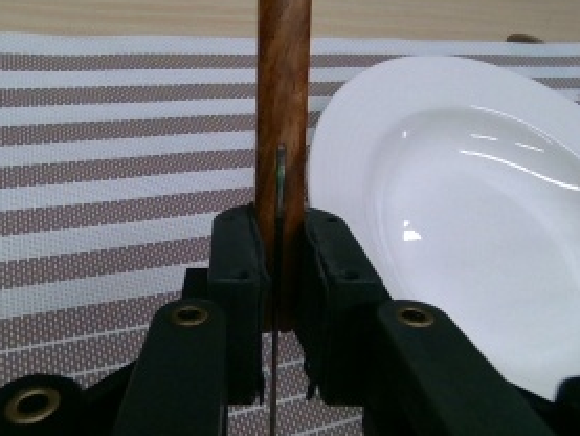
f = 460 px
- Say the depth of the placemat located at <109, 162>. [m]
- Around 0.200m.
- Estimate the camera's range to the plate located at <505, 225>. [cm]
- Around 24.6cm.
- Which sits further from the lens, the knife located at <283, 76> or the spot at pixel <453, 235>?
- The spot at pixel <453, 235>.
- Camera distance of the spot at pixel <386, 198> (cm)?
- Around 22.3cm.
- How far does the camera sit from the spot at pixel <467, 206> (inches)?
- Around 9.6in.
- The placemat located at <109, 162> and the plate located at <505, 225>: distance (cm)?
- Around 19.9cm.
